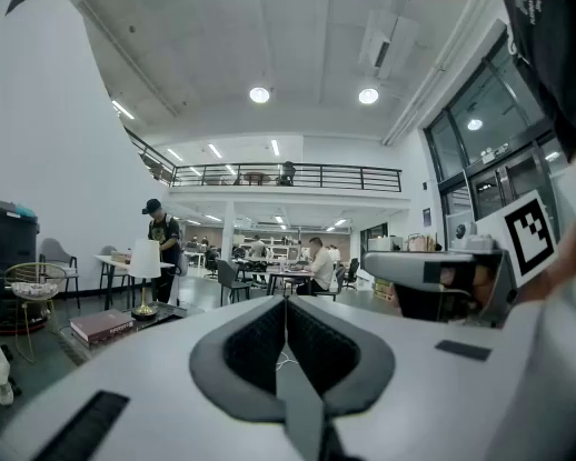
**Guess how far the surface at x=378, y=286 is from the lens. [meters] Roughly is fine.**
Around 3.73 meters.

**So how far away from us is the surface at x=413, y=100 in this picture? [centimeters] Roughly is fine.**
It's roughly 290 centimeters from the lens.

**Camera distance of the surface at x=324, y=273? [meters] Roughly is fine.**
It's roughly 2.55 meters from the lens.

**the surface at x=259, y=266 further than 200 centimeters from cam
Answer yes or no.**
yes

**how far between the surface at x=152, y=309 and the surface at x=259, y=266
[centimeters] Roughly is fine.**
It comes to 424 centimeters.

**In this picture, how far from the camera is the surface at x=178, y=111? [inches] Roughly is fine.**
About 194 inches.

